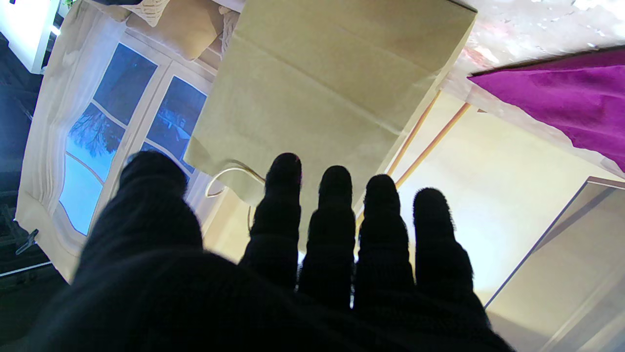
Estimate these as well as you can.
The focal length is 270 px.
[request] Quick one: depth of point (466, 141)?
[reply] 58.9 centimeters
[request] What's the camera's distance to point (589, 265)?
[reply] 49.3 centimeters
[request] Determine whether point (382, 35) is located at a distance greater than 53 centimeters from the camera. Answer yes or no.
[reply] no
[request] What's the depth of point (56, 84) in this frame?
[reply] 98.7 centimeters
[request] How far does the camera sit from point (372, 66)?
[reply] 23.6 centimeters
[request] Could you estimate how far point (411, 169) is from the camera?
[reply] 62.9 centimeters
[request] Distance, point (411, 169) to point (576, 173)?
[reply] 30.5 centimeters
